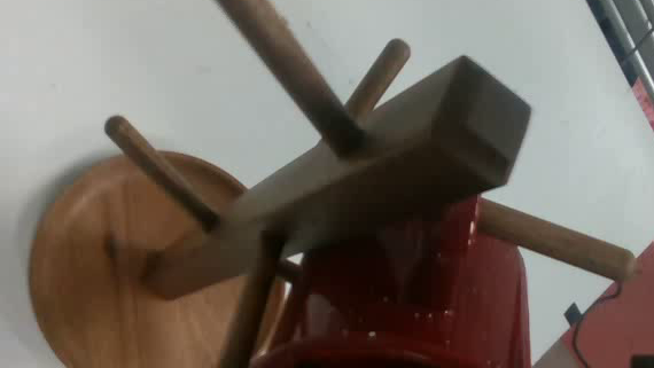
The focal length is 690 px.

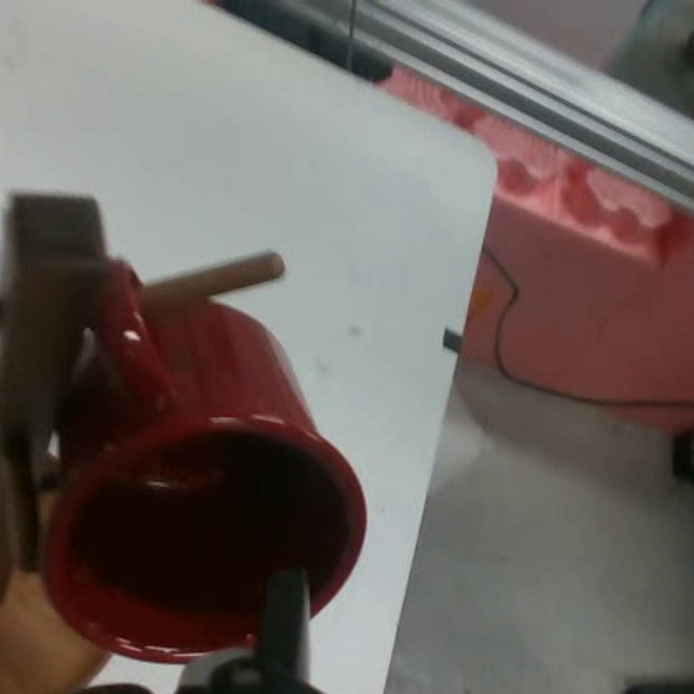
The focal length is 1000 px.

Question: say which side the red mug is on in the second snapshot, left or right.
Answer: Left.

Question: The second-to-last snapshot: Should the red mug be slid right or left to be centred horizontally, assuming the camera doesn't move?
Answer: Left.

